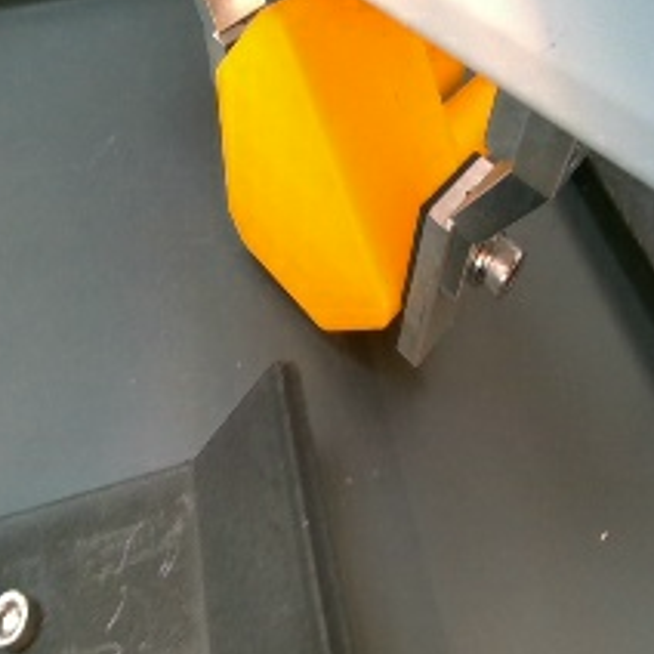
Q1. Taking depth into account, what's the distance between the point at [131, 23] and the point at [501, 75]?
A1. 21.7 cm

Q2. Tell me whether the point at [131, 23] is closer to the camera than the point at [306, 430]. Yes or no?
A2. no

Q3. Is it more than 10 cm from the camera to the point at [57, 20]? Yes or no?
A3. yes

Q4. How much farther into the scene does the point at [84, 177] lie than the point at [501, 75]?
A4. 11.4 cm

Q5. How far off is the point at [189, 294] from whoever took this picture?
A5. 16.2 cm

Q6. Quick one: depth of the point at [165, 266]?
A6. 16.7 cm

